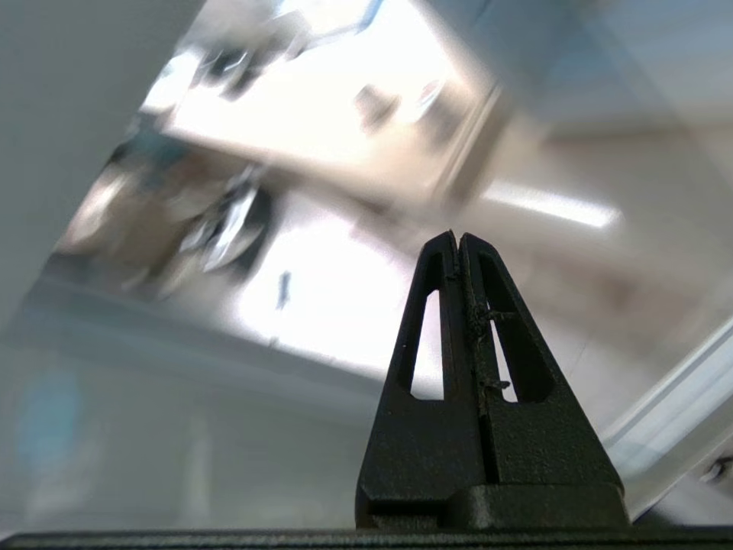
From the look of it, the point at column 521, row 156 is 22.3 inches from the camera.
The point at column 566, row 134 lies at roughly 20.5 inches from the camera.
From the point at column 521, row 156 to the point at column 615, row 51 it is 5.6 inches.
The segment joining the point at column 566, row 134 and the point at column 531, row 49 has a length of 4.0 inches.
The point at column 571, row 39 has a depth from the camera of 18.8 inches.
Along the camera's viewing axis, the point at column 547, row 161 is 21.1 inches out.
The estimated depth of the point at column 598, row 146 from the camera is 19.2 inches.
From the lens, the point at column 531, row 49 is about 18.4 inches away.
